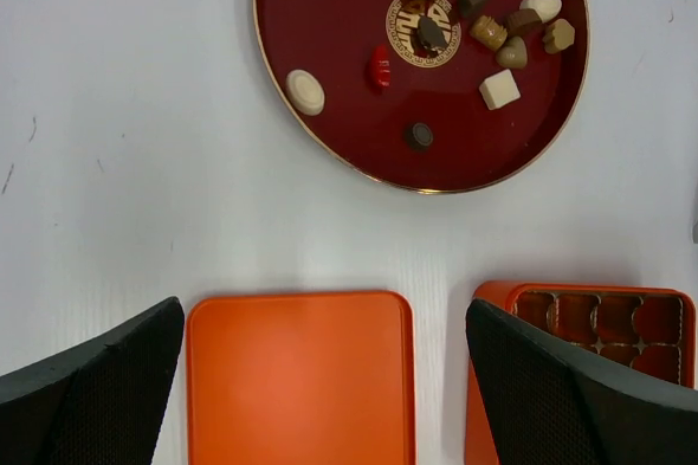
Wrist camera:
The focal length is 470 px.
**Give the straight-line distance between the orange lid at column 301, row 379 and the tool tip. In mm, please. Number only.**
249

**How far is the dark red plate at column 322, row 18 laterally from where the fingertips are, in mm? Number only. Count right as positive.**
-4

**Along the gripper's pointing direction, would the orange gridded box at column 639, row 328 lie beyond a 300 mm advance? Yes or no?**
no

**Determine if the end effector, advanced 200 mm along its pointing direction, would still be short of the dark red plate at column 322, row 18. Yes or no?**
yes

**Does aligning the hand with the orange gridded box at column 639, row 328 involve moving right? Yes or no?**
yes

